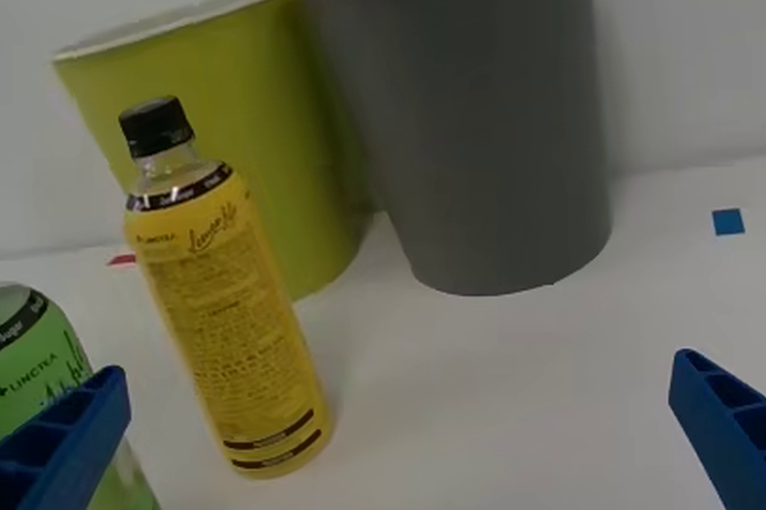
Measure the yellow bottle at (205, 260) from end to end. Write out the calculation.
Actual size: about 20.7 cm
Endpoints: (145, 103), (287, 472)
Apparent size = sqrt((287 - 145)^2 + (472 - 103)^2) = 395 px
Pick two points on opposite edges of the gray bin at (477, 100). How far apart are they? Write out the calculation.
Actual size: about 16.0 cm
Endpoints: (367, 148), (598, 82)
Apparent size = sqrt((598 - 367)^2 + (148 - 82)^2) = 240 px
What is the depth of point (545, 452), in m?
0.360
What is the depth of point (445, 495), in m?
0.351
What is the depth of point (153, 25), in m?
0.654
